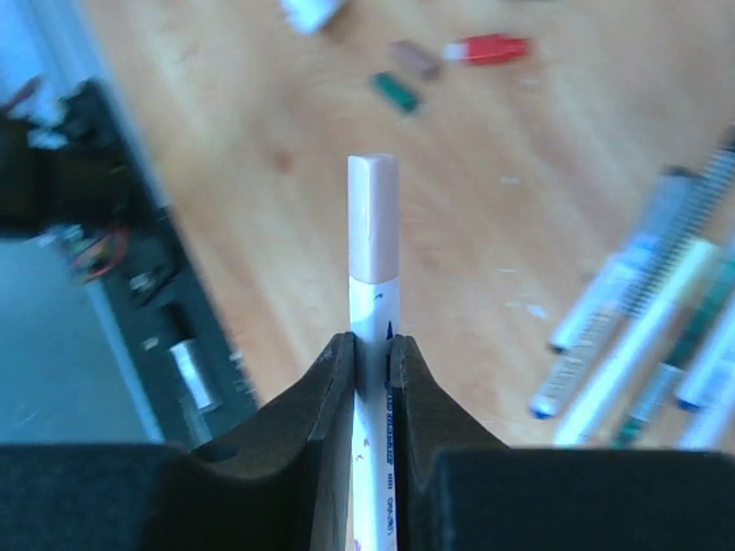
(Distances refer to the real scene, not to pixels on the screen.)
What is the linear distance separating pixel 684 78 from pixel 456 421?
23.2cm

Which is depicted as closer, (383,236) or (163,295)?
(383,236)

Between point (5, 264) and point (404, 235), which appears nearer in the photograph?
point (404, 235)

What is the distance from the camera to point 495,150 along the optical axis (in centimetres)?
29.8

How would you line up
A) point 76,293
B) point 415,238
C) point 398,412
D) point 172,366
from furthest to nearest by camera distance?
point 76,293 → point 172,366 → point 415,238 → point 398,412

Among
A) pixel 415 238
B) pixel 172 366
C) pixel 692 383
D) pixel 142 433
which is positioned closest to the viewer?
pixel 692 383

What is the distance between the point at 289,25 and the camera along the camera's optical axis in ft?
1.238

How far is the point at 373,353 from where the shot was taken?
0.427 feet

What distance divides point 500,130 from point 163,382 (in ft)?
1.101

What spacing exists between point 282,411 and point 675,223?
0.215 meters

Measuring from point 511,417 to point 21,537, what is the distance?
29.3 centimetres

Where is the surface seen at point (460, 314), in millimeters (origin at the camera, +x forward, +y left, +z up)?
(315, -52, -22)

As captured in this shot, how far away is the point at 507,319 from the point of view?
299 mm

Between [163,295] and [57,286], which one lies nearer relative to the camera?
[163,295]

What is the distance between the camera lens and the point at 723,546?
1.15 inches

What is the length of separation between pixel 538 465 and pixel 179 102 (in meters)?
0.465

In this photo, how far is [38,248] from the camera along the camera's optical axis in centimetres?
57.9

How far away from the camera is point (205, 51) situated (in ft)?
1.398

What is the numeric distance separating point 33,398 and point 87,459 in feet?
2.166

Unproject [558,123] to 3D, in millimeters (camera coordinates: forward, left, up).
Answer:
(279, -97, 76)

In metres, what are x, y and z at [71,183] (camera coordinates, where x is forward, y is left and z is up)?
(0.428, 0.218, 0.069)

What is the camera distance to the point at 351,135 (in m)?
0.352

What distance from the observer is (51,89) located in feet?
1.790
